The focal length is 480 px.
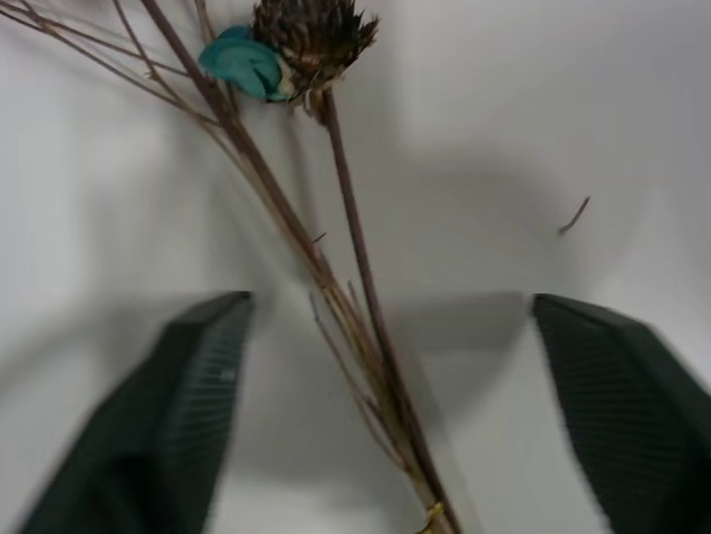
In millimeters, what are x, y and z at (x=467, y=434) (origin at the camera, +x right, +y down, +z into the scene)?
(25, 37, 103)

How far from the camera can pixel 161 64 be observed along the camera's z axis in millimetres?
106

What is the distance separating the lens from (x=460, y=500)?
10.3 cm

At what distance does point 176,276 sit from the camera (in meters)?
0.107

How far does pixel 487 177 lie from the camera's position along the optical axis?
0.345 feet

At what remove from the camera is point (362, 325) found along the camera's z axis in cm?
10.5

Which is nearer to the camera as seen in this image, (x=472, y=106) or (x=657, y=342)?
(x=657, y=342)

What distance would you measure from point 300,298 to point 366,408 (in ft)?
0.093

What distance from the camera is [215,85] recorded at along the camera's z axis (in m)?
0.105

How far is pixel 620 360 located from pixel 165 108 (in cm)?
10.3

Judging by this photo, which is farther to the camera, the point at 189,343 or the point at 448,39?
the point at 448,39

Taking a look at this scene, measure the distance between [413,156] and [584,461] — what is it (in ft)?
0.226

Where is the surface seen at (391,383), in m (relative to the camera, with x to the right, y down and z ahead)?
(0.008, 0.025, 0.104)

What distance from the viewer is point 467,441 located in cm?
10.3

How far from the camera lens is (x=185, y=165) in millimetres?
107

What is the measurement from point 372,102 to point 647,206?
66 millimetres

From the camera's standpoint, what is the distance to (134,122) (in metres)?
0.106

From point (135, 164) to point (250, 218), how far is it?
1.13 inches

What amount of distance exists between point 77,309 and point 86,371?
1.4cm

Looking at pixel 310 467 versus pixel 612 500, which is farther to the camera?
pixel 310 467

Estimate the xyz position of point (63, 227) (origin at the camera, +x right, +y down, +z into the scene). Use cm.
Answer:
(-6.6, -0.9, 10.8)
